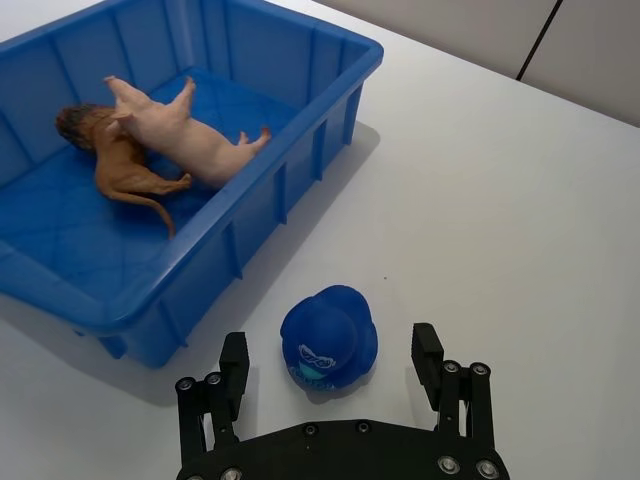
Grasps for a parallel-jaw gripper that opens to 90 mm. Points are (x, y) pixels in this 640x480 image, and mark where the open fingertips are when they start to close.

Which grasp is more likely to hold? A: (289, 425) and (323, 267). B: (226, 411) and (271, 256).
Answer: A

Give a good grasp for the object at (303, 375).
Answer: [[263, 319], [395, 366]]

